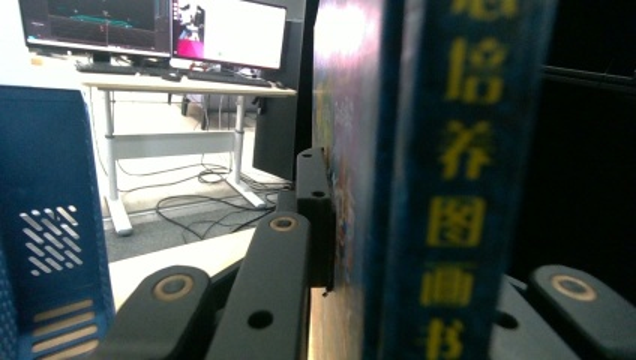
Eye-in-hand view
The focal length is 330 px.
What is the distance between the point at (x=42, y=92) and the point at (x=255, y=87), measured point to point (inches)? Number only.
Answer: 57.5
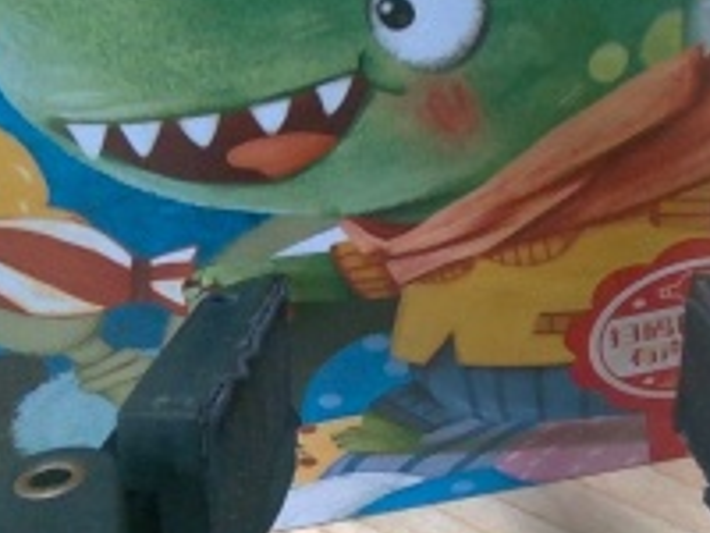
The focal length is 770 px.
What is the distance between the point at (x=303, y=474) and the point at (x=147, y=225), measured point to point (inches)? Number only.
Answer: 2.1
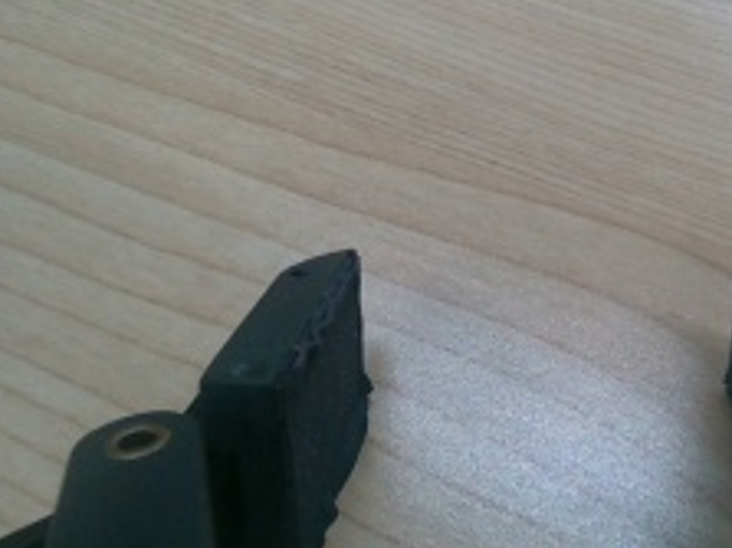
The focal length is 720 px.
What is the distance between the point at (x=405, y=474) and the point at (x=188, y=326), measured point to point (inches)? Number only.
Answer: 1.7
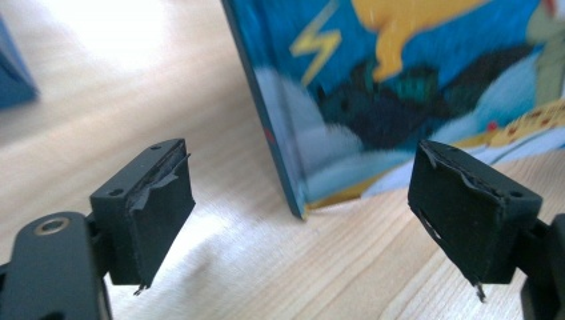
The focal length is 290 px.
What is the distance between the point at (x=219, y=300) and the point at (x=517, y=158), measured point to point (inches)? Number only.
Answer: 7.6
